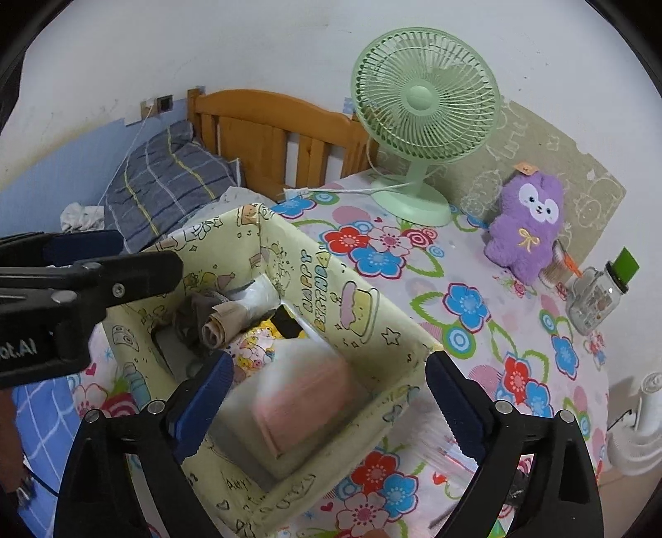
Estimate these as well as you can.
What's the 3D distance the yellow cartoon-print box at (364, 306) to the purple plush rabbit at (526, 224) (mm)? 372 millimetres.
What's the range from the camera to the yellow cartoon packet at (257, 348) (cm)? 18.0 centimetres.
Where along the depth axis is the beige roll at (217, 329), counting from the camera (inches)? 6.6 inches.
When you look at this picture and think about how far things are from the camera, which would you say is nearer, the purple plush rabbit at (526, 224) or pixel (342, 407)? Pixel (342, 407).
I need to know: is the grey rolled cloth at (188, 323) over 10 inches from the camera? No.
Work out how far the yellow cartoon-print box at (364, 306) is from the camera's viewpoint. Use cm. 17.2 centimetres.
